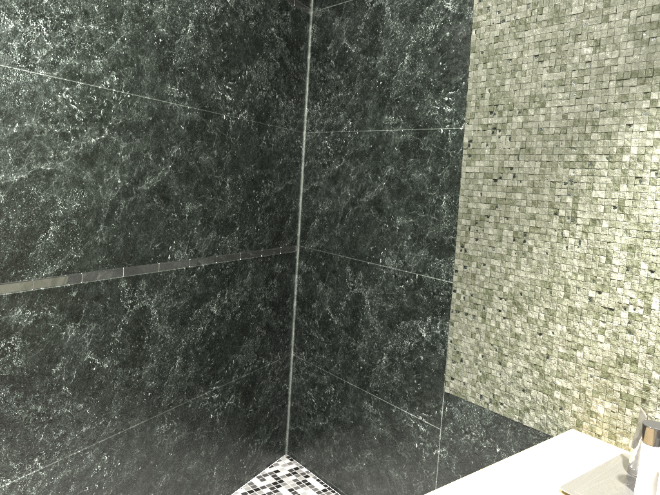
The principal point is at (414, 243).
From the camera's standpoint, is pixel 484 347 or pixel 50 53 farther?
pixel 484 347

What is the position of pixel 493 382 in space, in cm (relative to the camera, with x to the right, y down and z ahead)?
(26, 47, 189)

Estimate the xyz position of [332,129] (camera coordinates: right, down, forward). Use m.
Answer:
(-0.37, -0.52, 2.55)

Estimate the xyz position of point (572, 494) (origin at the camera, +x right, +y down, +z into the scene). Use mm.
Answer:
(359, 571, 1280)

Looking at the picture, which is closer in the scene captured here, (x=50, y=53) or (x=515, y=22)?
(x=50, y=53)

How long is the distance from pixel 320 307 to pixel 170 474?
0.91 meters

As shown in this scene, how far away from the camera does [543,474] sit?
1.39 meters

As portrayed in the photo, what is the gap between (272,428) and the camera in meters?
2.74

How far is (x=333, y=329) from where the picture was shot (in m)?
2.56

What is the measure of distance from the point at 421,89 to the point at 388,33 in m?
0.32

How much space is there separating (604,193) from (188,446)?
1.79m

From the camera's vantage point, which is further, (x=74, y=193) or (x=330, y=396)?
(x=330, y=396)

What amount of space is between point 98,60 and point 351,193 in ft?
3.57

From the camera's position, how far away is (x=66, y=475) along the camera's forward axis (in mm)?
1687

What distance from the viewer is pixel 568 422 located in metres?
1.68

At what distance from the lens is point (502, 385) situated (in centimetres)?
186

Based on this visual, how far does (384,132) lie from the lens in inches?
90.1

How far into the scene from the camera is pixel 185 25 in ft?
6.36

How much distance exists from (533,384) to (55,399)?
142 centimetres

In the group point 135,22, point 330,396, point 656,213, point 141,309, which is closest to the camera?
point 656,213

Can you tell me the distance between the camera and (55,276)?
1587 mm

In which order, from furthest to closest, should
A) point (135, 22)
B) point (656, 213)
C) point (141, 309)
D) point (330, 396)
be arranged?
point (330, 396) > point (141, 309) > point (135, 22) > point (656, 213)

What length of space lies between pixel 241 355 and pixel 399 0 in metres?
1.61
